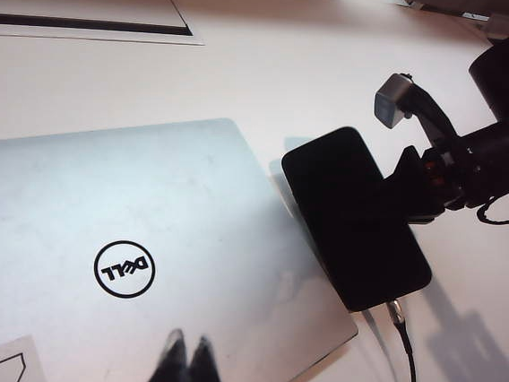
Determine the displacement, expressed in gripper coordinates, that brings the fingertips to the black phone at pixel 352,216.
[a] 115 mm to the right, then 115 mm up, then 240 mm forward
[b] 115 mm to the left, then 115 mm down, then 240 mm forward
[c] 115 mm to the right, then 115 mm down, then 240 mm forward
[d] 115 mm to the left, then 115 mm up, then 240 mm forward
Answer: [c] 115 mm to the right, then 115 mm down, then 240 mm forward
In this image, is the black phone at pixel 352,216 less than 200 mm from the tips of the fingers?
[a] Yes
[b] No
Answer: [b] No
